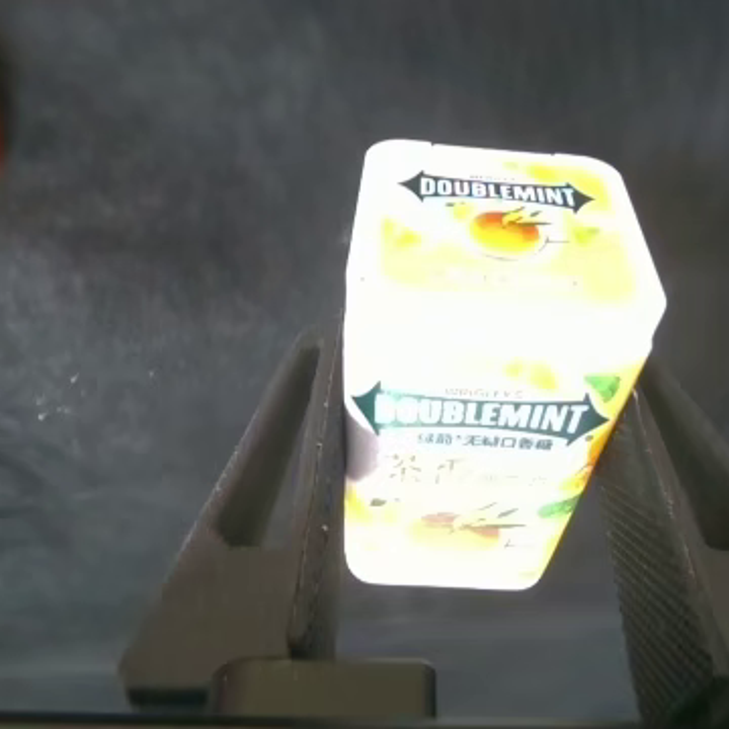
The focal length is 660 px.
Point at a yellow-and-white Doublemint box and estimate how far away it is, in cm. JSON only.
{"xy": [505, 300], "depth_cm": 8.4}
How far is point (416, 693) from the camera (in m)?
0.06
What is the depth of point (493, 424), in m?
0.10
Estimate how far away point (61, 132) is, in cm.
18.4
